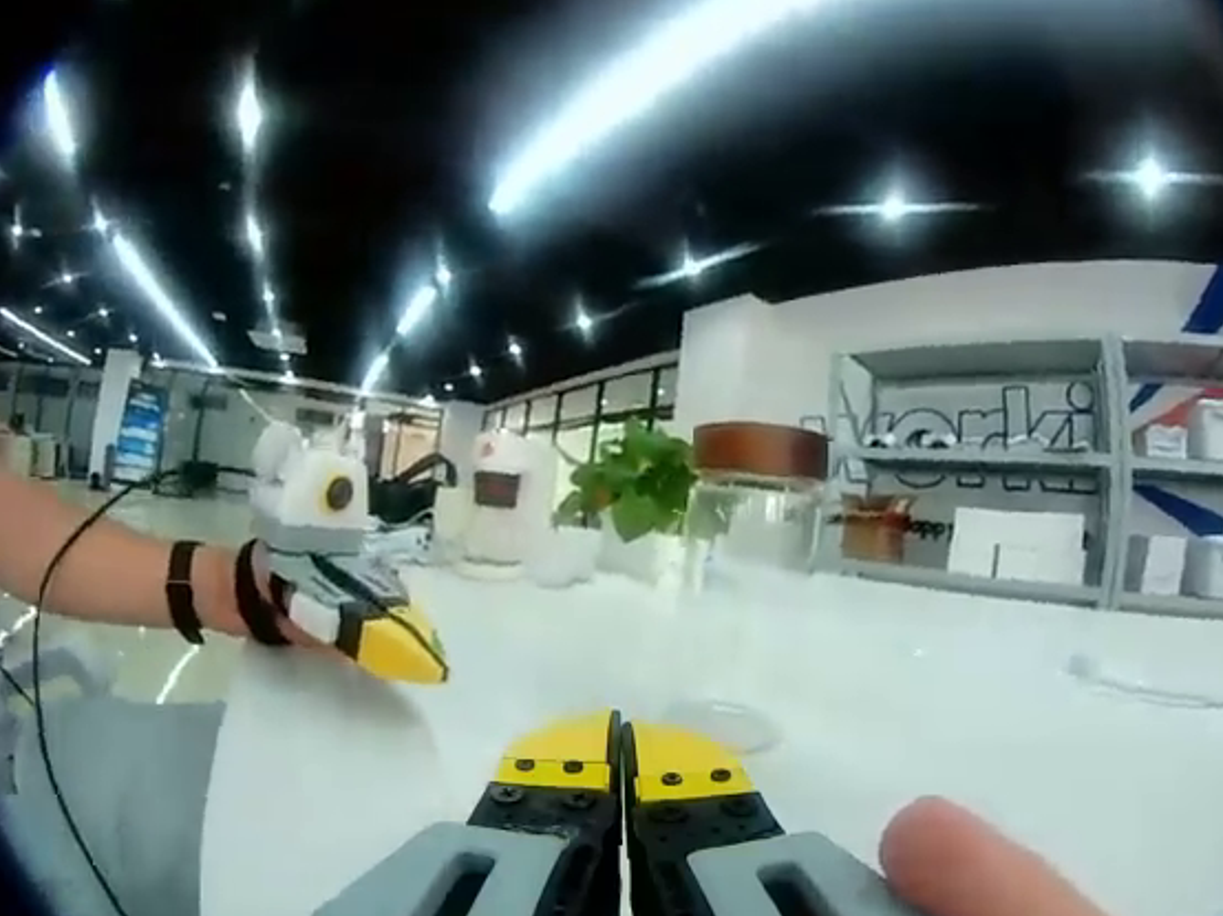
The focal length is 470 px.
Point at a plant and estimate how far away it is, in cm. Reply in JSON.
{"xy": [639, 477], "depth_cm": 84.3}
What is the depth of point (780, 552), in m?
0.246
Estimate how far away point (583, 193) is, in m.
2.589
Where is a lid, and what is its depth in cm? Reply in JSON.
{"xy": [758, 449], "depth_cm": 24.0}
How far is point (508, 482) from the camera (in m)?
0.663
